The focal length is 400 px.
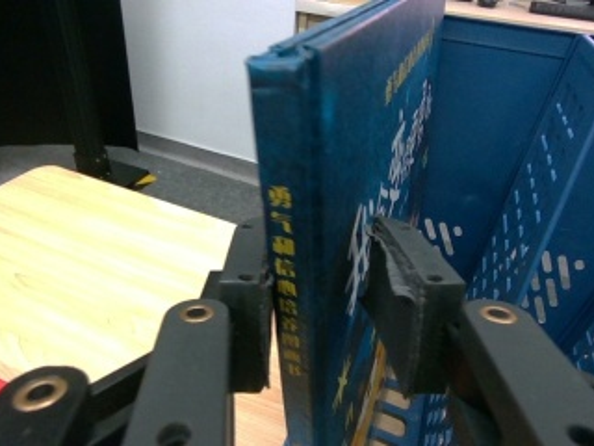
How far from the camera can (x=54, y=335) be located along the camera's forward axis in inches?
13.94

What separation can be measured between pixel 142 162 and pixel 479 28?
175.9 cm

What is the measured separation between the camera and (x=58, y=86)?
1.42 metres

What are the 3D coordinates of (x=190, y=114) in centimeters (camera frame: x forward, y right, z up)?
(169.1, -45.1, 45.9)

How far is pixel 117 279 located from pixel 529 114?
0.39 m

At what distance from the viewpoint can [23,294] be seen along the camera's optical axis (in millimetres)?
387

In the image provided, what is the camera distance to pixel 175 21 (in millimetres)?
1481

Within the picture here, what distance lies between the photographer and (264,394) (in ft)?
1.07

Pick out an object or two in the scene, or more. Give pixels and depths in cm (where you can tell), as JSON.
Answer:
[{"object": "rack", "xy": [544, 186], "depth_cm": 19.8}, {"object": "blue hardcover book", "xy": [331, 186]}]

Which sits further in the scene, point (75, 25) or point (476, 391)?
point (75, 25)

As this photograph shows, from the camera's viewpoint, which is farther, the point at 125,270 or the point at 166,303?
the point at 125,270

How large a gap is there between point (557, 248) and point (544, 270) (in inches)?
0.82

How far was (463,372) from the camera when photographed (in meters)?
0.07

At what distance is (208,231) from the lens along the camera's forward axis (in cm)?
49.0

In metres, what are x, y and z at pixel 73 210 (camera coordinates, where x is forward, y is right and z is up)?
(0.500, -0.282, 0.015)

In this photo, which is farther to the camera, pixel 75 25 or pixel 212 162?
pixel 212 162

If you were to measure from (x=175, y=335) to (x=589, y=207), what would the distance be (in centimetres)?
28.4

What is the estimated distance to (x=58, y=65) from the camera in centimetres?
133.5
